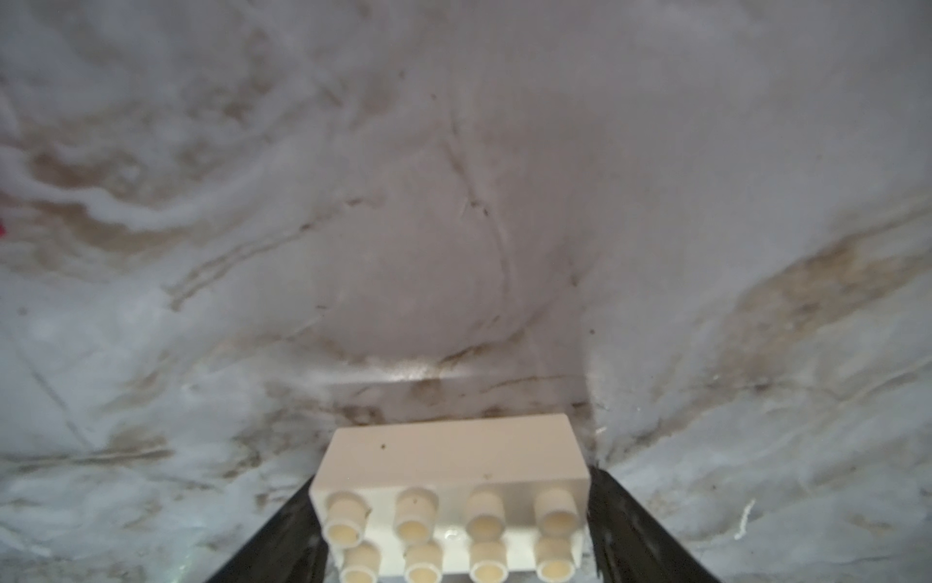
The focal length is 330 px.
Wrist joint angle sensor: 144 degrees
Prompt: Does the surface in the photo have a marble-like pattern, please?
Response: Yes, it does.

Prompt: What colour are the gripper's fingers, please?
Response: Black.

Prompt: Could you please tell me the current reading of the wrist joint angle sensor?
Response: The wrist joint angle sensor reads 144 degrees.

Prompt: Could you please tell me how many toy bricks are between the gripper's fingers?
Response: Just one.

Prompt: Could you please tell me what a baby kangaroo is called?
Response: A baby kangaroo is called a joey.

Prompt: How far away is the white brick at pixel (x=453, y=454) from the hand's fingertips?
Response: The white brick at pixel (x=453, y=454) lies roughly 0.023 meters from the fingertips.

